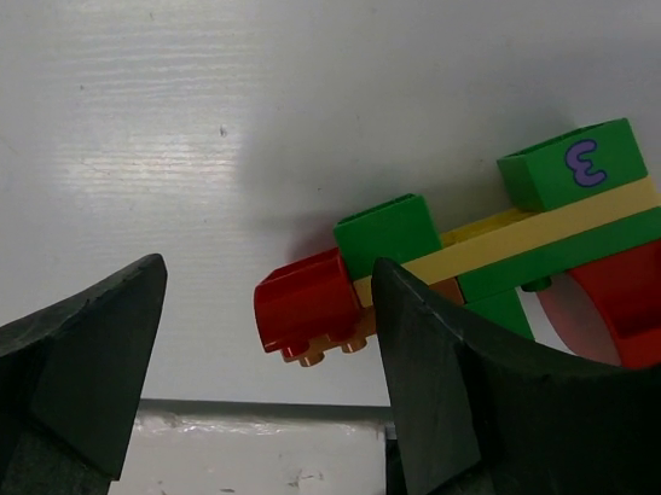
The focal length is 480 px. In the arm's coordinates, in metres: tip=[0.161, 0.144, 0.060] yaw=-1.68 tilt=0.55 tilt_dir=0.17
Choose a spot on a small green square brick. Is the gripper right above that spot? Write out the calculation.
Small green square brick: pixel (504, 309)
Spot straight below the gripper: (294, 211)
Error right in the picture ~ 0.075 m
Error up in the picture ~ -0.014 m
Picture right, in the arm's axes = (cos(yaw), sin(yaw)) = (cos(-1.68), sin(-1.68)) = (-0.109, -0.994)
Picture up, in the arm's axes = (-sin(yaw), cos(yaw)) = (0.994, -0.109)
Move = error right * picture right + error up * picture up = 0.075 * (-0.109, -0.994) + (-0.014) * (0.994, -0.109) = (-0.022, -0.073) m
Goal = tip + move = (0.161, 0.144) + (-0.022, -0.073) = (0.139, 0.071) m
Length of the move = sqrt((-0.022)**2 + (-0.073)**2) = 0.076 m
Lined up (within 0.02 m)? 0.076 >= 0.02, so no
